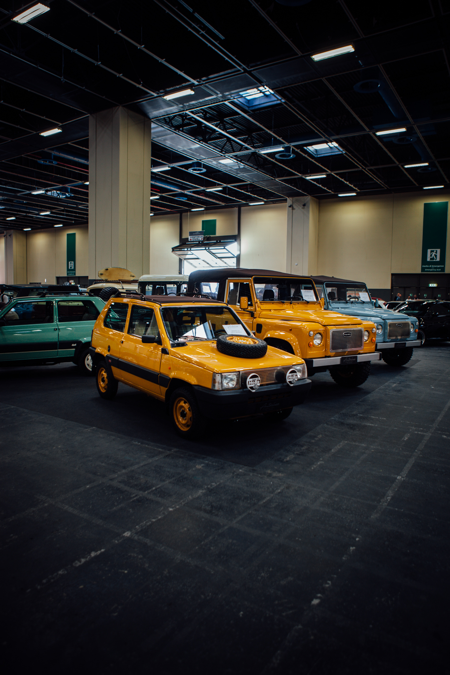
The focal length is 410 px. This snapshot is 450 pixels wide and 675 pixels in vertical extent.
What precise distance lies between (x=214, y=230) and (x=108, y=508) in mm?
27952

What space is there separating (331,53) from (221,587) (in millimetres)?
12091

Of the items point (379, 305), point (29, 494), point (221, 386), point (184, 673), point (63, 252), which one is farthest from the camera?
point (63, 252)

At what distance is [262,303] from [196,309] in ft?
7.04

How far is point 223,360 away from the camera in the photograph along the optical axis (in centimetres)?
466

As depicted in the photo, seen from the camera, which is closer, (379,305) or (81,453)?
(81,453)

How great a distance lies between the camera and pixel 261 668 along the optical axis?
6.08 feet

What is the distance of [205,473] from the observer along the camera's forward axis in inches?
153

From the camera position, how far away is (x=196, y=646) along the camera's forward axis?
6.42 ft

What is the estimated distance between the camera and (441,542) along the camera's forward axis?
112 inches

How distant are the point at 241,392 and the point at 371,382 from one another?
193 inches

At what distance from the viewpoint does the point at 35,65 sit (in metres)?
11.0

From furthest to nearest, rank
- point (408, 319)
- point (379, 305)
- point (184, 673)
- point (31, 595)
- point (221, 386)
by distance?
point (379, 305)
point (408, 319)
point (221, 386)
point (31, 595)
point (184, 673)

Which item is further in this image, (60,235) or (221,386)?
(60,235)

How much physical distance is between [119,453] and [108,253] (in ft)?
36.2

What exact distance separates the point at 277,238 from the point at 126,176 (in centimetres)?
1509

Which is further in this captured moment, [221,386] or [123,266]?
[123,266]

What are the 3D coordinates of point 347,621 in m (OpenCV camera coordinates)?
(0.64, 1.49, 2.13)

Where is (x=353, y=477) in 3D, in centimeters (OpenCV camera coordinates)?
(122, 133, 386)

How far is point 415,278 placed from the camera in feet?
76.7

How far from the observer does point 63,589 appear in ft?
7.68

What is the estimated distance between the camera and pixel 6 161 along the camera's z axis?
20.9 metres

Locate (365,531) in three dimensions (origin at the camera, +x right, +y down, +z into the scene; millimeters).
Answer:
(1027, 1417, 2963)
